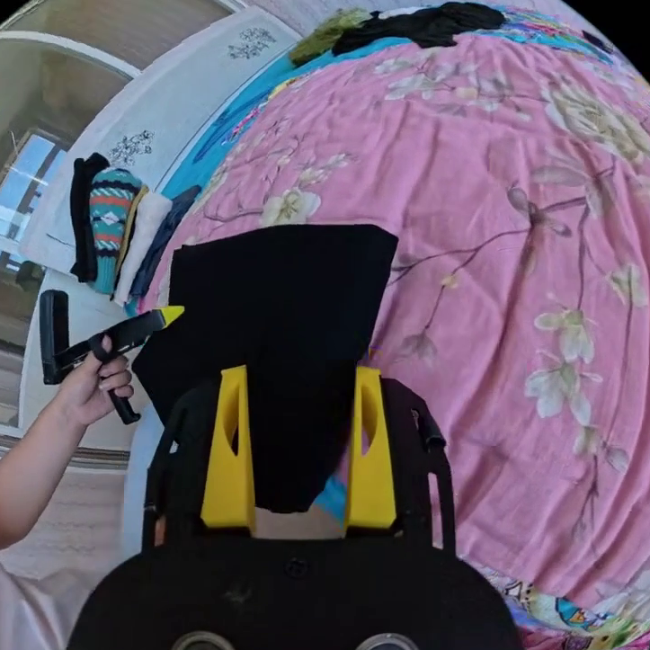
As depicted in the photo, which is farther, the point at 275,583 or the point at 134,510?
the point at 134,510

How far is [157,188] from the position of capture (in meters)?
0.94

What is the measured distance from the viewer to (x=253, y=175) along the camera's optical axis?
0.42 meters

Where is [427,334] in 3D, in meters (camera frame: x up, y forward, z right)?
(-0.005, 0.169, 0.072)

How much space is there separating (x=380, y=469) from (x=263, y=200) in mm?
385

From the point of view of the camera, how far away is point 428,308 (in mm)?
176

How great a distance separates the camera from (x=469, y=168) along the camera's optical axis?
198mm

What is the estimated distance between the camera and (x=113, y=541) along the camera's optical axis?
0.67 metres

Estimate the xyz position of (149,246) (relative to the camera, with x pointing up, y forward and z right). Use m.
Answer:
(0.252, 0.619, -0.506)

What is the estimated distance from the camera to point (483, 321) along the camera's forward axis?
151 mm

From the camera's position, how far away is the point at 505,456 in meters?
0.11

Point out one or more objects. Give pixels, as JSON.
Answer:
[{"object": "pants", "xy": [279, 297]}]

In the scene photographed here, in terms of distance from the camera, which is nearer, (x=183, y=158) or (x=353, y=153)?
(x=353, y=153)

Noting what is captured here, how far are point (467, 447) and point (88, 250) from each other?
846 millimetres

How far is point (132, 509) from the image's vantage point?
0.23 meters

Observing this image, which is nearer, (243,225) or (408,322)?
(408,322)

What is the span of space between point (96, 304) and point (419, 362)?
1503 mm

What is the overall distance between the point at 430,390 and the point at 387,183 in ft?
0.68
